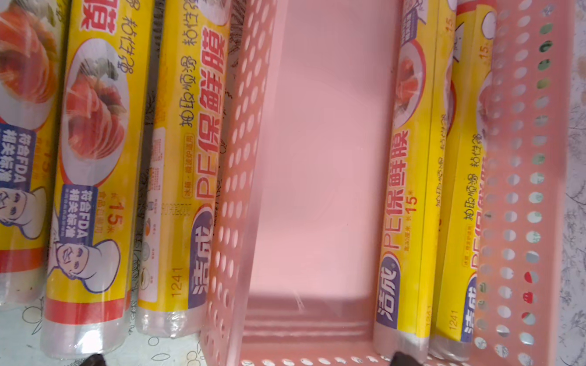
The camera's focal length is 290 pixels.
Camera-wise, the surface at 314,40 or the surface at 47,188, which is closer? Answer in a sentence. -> Comparing how far the surface at 314,40 and the surface at 47,188 are from the camera, the nearer is the surface at 47,188.
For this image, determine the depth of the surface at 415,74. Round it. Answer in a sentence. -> Seen from the camera, the surface at 415,74 lies at a depth of 26 cm.
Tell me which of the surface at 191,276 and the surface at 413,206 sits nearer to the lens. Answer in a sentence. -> Weighing the surface at 191,276 against the surface at 413,206 for camera distance, the nearer is the surface at 191,276.
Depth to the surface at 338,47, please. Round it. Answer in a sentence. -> The surface at 338,47 appears at a camera distance of 25 cm.
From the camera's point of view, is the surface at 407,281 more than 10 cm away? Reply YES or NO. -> YES
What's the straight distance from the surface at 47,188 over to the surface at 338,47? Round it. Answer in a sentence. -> The surface at 47,188 and the surface at 338,47 sit about 23 cm from each other.
